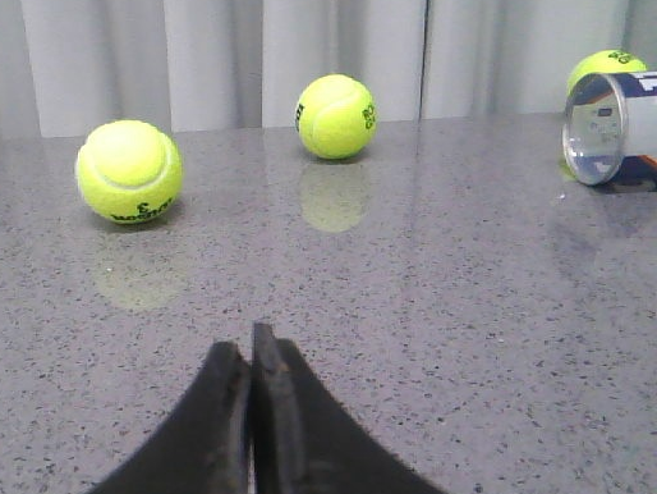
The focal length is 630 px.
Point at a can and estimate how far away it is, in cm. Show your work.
Location: (610, 126)
Edge pixels: (609, 74), (609, 181)
Size in pixels = 181 − 74 = 107 px
Physical size ≈ 7.1 cm
Distance = focal length × physical size ÷ size in pixels = 630 × 7.1 ÷ 107 = 41.8 cm
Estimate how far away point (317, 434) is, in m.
0.08
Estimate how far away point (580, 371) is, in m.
0.25
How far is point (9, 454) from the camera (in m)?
0.22
